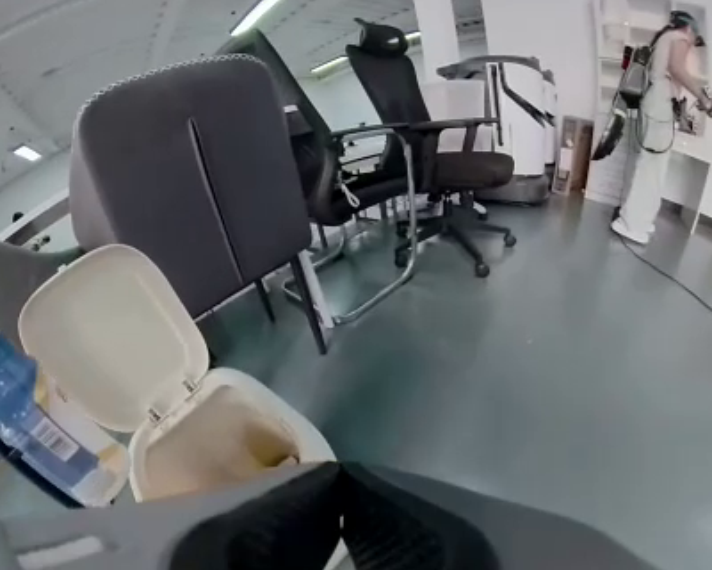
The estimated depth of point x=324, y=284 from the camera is 137.3 cm.
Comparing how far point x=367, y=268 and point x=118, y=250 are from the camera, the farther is point x=367, y=268.
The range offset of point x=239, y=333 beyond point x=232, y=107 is 75.6 cm.
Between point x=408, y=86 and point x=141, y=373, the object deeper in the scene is point x=408, y=86.
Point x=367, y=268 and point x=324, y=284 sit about 24.1 cm from each other.
